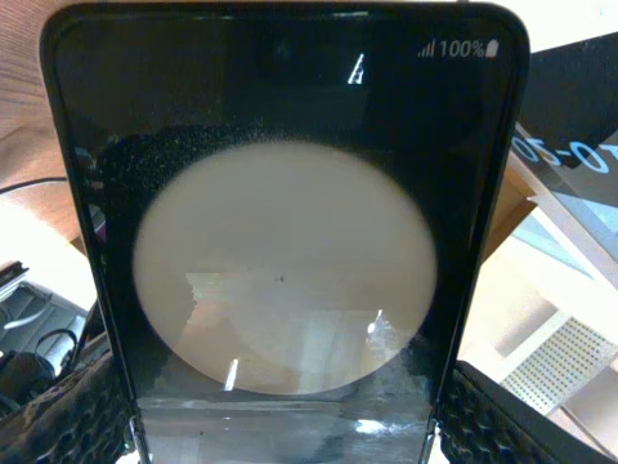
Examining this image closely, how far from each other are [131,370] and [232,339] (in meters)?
0.02

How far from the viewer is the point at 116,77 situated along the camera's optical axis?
6.1 cm

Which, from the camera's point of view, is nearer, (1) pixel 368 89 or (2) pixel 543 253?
(1) pixel 368 89

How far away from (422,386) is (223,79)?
0.238 ft

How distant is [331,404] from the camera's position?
0.300 ft

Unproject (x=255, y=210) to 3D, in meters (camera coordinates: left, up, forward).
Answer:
(0.009, 0.004, 0.071)

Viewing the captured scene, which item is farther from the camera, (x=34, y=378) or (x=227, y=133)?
(x=34, y=378)

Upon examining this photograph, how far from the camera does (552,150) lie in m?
0.90

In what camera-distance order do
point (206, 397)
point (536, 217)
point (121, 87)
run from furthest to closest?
point (536, 217) > point (206, 397) > point (121, 87)

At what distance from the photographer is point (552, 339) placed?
2279 mm

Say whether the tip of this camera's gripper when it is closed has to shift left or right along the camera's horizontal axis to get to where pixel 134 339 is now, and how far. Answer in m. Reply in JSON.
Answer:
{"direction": "left", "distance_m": 0.030}

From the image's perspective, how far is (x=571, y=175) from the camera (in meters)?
0.94

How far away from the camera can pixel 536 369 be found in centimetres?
225.6

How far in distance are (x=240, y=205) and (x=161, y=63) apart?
2.5 cm

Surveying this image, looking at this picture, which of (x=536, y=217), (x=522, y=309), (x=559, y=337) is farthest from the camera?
(x=522, y=309)

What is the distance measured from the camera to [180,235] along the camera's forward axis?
7.2 cm

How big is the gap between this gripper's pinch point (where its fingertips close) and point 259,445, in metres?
0.02

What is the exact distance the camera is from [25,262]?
26.41 inches

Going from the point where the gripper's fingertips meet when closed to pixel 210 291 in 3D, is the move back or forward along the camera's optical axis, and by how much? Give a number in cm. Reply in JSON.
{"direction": "back", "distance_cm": 1.8}

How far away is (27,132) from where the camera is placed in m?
0.35

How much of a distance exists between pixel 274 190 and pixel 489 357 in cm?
287.2

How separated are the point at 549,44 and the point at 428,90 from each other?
0.59 metres

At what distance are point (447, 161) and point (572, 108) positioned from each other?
78.3 centimetres

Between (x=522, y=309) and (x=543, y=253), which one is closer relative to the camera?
(x=543, y=253)

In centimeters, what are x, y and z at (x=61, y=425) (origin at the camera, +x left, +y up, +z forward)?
(4.0, -3.1, 6.5)

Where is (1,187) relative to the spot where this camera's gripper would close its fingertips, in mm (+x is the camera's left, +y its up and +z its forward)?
(292, 77, 294)

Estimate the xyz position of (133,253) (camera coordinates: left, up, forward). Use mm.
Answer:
(31, -4, 73)
